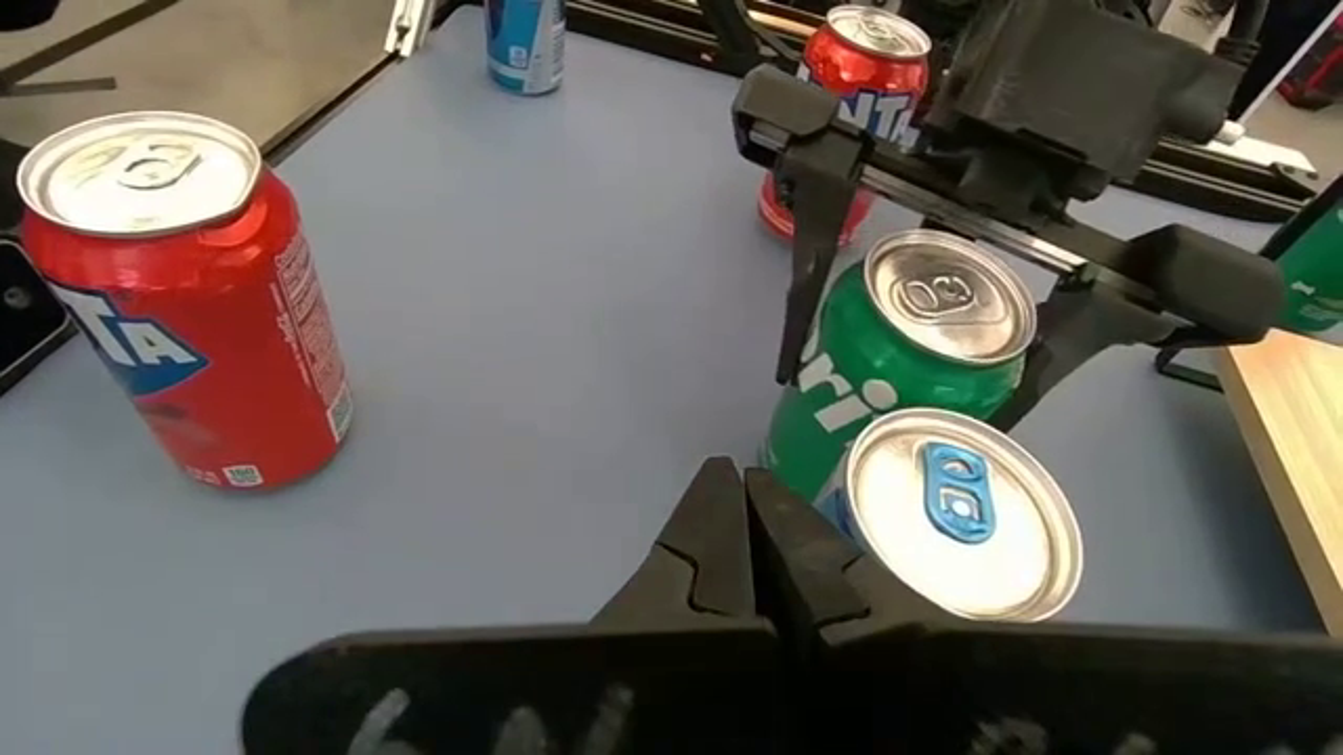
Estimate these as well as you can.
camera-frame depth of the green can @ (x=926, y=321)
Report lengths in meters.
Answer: Depth: 0.203m.
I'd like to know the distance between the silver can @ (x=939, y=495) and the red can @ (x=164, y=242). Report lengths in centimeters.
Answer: Around 19.8cm.
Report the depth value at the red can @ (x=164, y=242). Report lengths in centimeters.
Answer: Maybe 17.3cm.
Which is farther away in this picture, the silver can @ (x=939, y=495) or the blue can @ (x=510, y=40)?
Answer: The blue can is further.
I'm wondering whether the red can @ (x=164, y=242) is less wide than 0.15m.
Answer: Yep.
